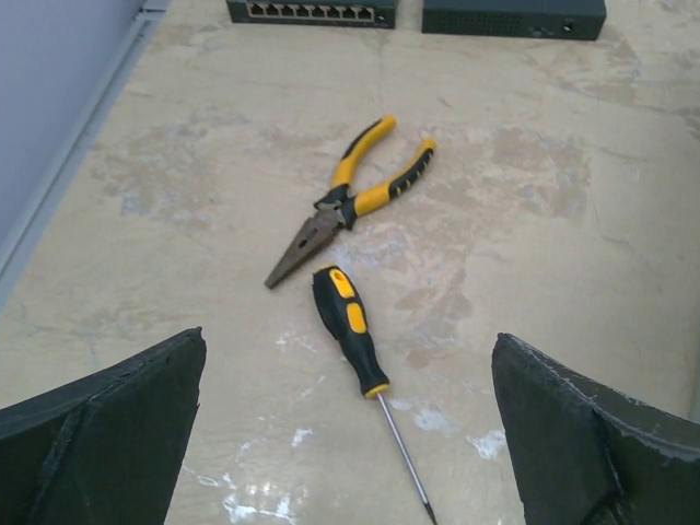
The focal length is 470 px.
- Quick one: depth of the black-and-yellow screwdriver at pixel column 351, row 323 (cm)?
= 27.2
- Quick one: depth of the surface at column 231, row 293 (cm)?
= 31.2
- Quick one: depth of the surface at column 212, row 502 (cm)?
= 25.1
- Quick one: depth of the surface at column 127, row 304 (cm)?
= 31.4
